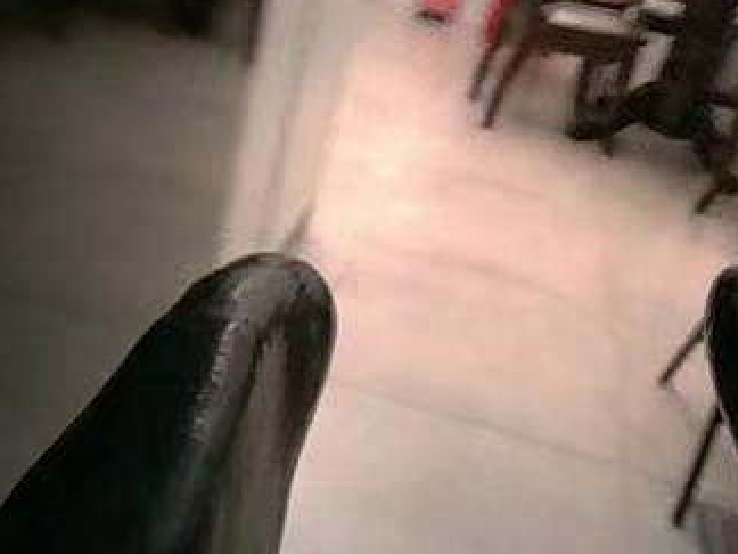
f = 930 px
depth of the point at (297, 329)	88 millimeters
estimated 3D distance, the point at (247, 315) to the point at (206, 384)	10 millimeters
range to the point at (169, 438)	66 millimeters
